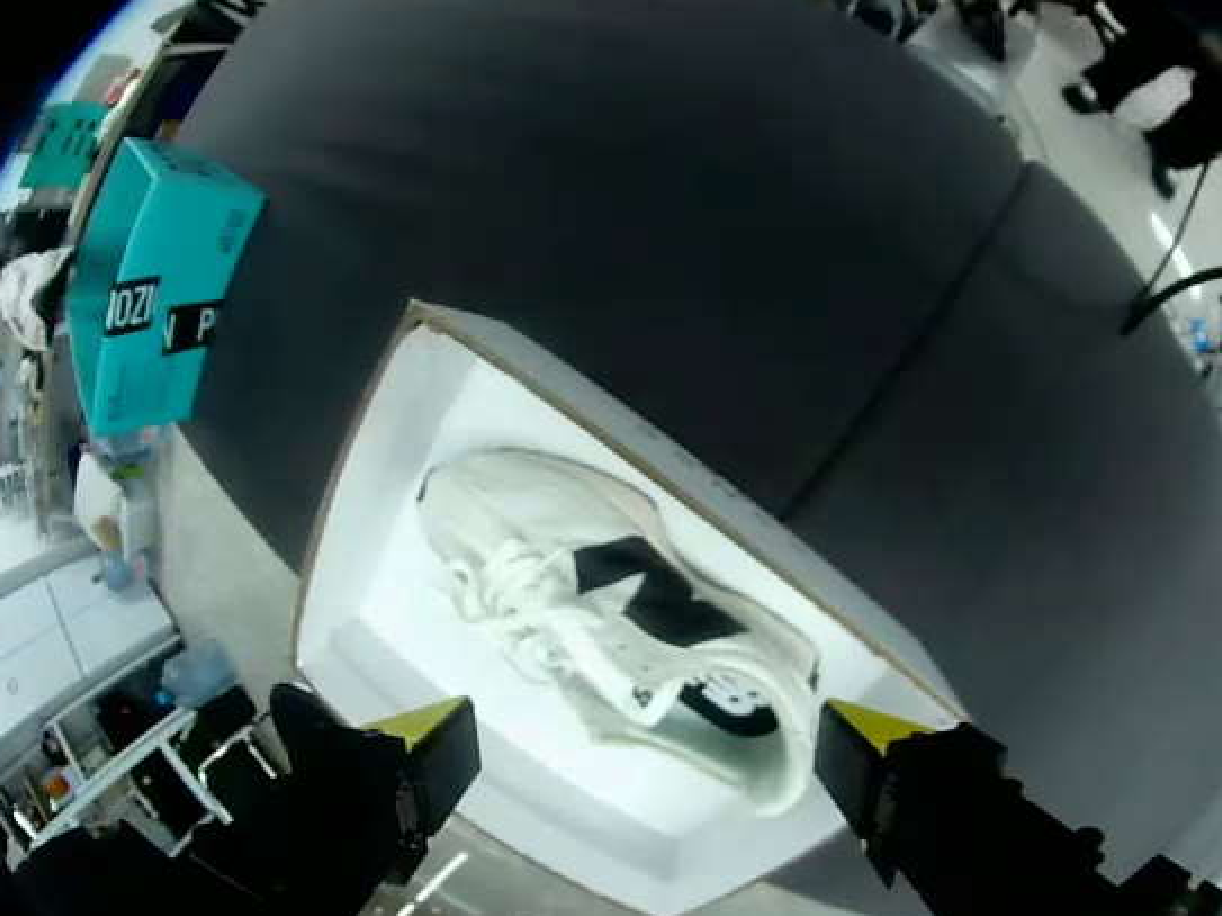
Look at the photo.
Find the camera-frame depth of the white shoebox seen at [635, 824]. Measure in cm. 37.5 cm
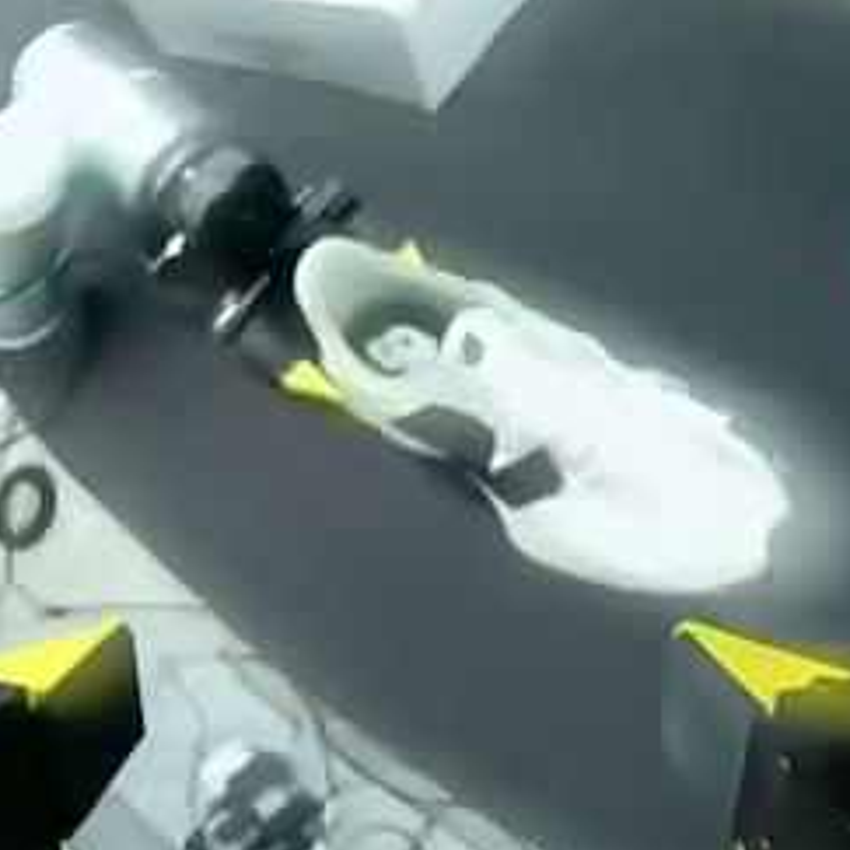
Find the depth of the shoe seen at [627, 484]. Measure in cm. 33.9 cm
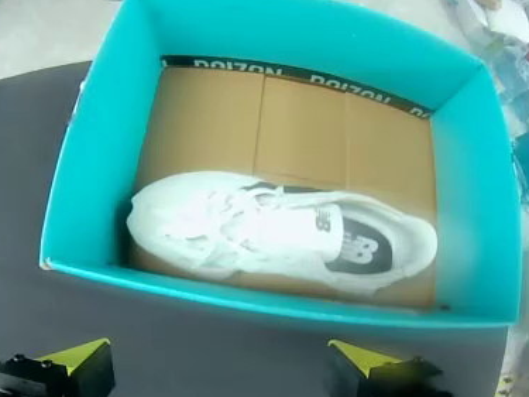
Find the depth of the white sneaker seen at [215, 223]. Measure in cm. 24.1 cm
